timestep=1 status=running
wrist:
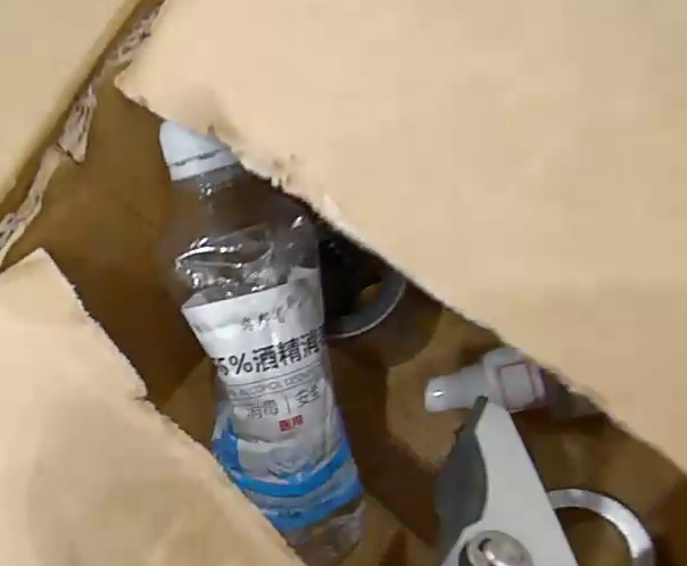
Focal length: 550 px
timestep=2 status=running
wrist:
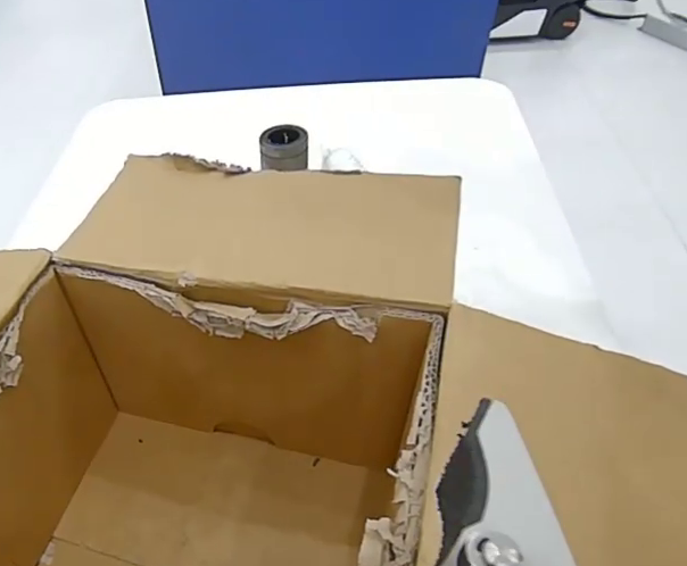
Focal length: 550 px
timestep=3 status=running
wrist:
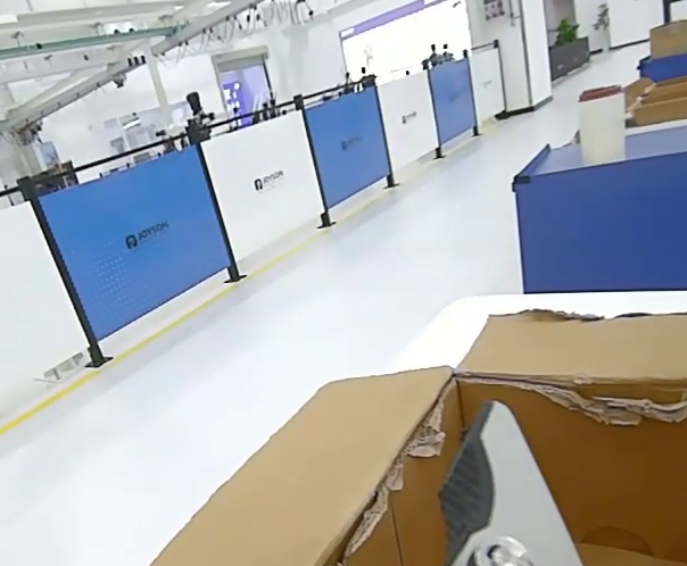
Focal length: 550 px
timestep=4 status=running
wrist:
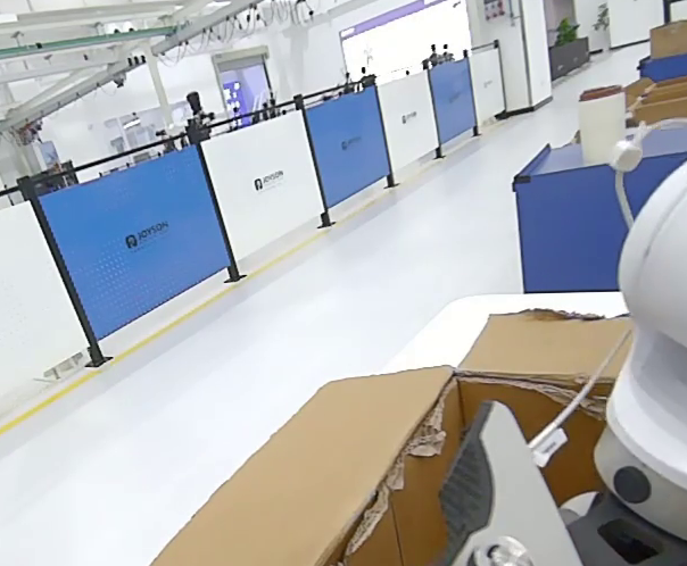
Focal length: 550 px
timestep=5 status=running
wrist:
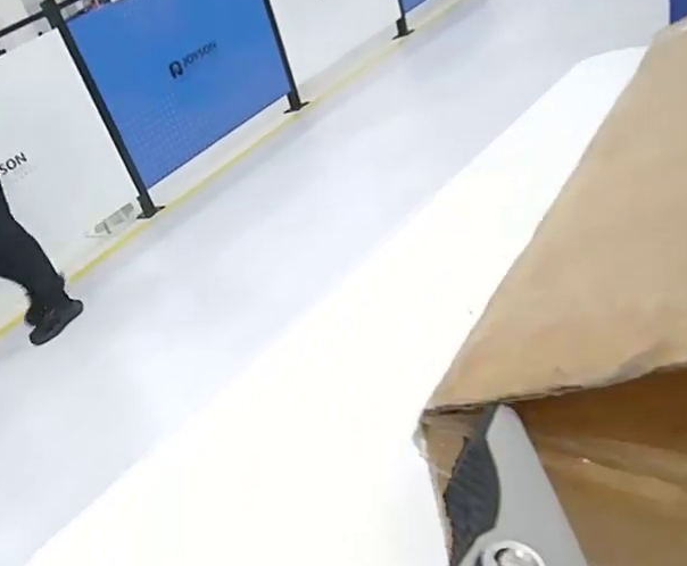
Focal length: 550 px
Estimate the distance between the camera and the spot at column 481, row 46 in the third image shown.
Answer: 10197 millimeters
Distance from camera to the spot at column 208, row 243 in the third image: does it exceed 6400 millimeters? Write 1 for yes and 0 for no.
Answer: 0
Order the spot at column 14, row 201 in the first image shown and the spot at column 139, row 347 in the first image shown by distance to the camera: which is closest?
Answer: the spot at column 14, row 201 in the first image shown
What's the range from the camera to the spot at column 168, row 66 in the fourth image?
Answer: 7847 millimeters
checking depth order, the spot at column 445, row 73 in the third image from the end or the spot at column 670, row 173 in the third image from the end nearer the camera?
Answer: the spot at column 670, row 173 in the third image from the end
